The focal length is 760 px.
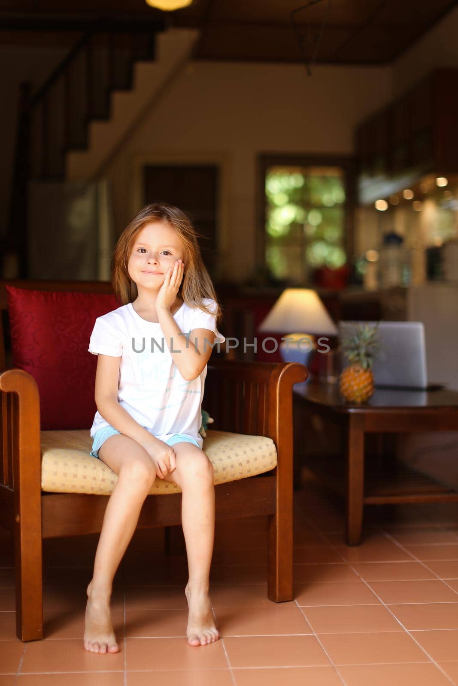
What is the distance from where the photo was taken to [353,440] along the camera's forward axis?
2.54 m

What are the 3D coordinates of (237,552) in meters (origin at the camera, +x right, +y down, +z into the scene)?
(0.03, 0.69, 2.48)

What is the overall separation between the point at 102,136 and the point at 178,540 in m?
4.52

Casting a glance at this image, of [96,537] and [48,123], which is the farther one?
[48,123]

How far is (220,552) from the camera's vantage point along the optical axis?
8.14ft

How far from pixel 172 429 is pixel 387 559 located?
36.8 inches

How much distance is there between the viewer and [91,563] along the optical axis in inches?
93.1

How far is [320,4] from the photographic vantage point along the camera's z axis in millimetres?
4773

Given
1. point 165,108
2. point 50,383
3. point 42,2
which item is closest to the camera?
point 50,383

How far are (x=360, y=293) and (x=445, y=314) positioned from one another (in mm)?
1004

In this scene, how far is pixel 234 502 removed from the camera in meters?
1.96

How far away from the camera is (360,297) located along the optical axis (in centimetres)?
605

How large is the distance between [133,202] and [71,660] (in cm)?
592

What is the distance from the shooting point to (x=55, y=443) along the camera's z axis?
6.59ft

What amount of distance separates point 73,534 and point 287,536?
1.94 ft

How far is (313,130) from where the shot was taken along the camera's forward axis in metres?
7.41

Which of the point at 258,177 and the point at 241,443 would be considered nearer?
the point at 241,443

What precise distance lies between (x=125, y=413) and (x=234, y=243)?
559cm

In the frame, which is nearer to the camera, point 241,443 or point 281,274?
point 241,443

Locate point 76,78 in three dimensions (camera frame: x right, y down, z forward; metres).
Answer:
(-1.27, -2.20, 6.29)

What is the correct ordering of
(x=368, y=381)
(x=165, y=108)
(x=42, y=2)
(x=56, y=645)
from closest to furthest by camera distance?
(x=56, y=645) → (x=368, y=381) → (x=42, y=2) → (x=165, y=108)

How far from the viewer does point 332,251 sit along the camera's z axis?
7586mm

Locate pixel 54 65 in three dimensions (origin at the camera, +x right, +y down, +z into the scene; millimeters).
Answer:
(-1674, -2659, 7246)
